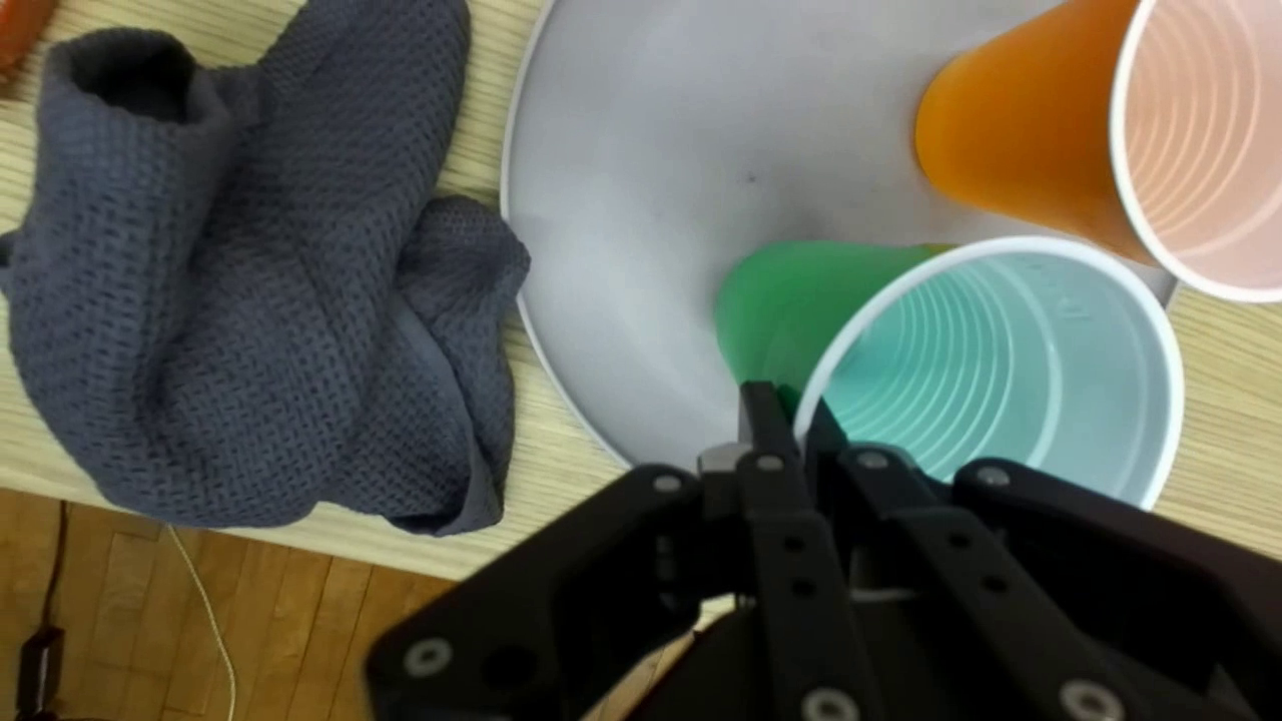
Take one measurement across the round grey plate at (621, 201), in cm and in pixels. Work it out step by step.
Actual size ≈ 20.5 cm
Opposite edges: (517, 232), (1054, 232)
Size in pixels = 1054 − 517 = 537 px
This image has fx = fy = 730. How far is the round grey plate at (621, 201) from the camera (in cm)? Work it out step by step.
Depth = focal length × actual size / size in pixels = 730 × 20.5 / 537 = 27.9 cm
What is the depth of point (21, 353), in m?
0.199
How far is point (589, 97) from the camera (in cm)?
25.2
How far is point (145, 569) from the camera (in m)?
1.299
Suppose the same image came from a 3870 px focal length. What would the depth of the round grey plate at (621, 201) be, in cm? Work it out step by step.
Depth = focal length × actual size / size in pixels = 3870 × 20.5 / 537 = 147.7 cm
